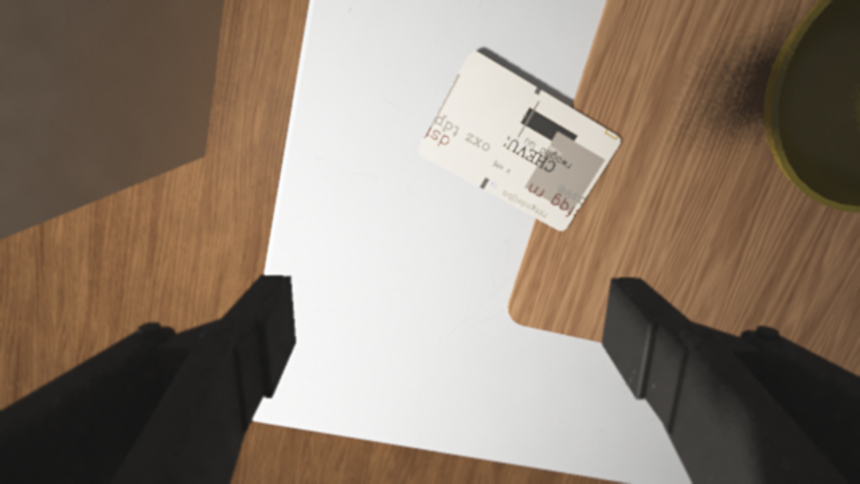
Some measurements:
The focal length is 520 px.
the card fingertip range (millimetres) = 124
the spot at pixel column 695, row 231/the spot at pixel column 837, row 258 closer to jaws = spot at pixel column 695, row 231
left or right from the gripper to the spot at pixel column 778, row 229 = right
approach-axis distance from the gripper tips to the spot at pixel column 778, row 229 (millimetres) = 119
